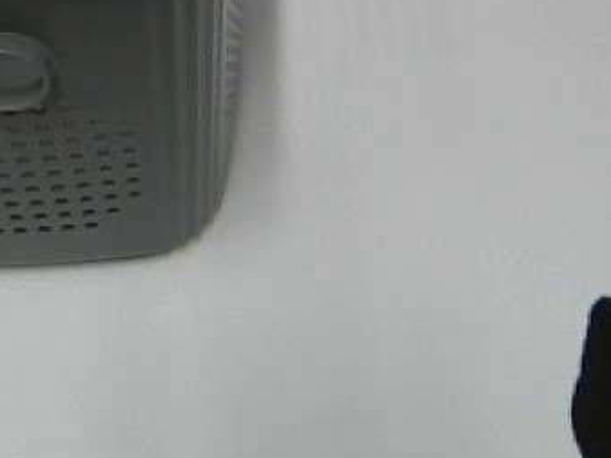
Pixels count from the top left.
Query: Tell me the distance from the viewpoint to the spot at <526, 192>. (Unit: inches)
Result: Around 16 in.
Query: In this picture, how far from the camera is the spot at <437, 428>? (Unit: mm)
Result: Around 354 mm.
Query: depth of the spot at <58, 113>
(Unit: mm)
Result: Around 289 mm.
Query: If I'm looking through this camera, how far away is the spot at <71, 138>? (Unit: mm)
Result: Around 301 mm.
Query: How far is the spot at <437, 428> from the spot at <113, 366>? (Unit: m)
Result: Around 0.13 m.
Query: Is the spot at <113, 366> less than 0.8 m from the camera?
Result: Yes.
